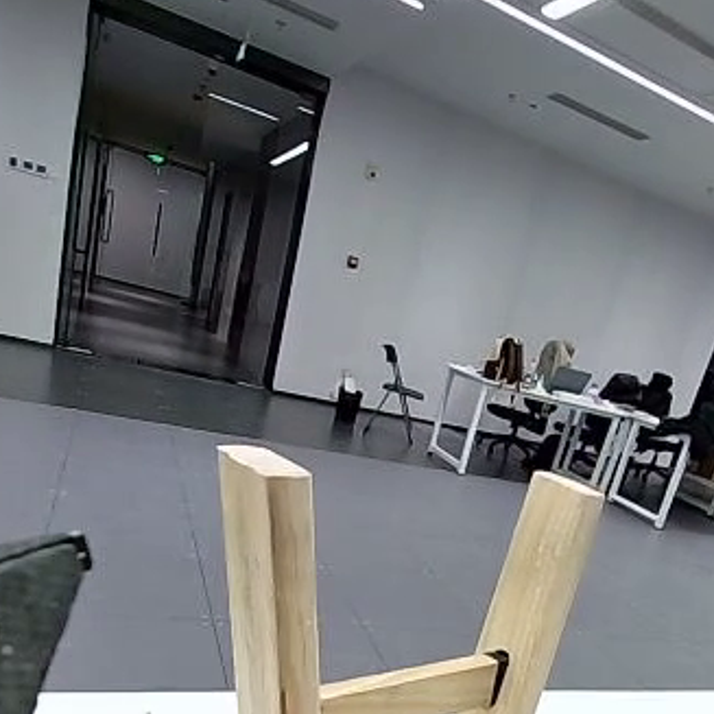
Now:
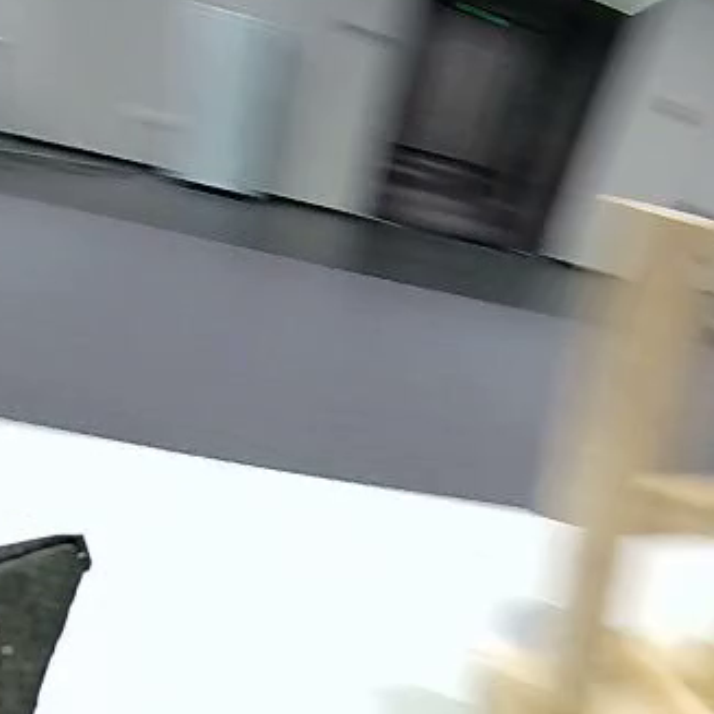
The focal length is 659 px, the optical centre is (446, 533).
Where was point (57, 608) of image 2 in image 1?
on the gripper
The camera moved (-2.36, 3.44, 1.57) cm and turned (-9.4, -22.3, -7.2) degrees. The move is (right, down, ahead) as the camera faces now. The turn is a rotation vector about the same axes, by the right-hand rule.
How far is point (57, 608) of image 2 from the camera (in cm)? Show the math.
In image 1: it moves with the camera, so can't triangulate
Depth ≈ 9.1 cm
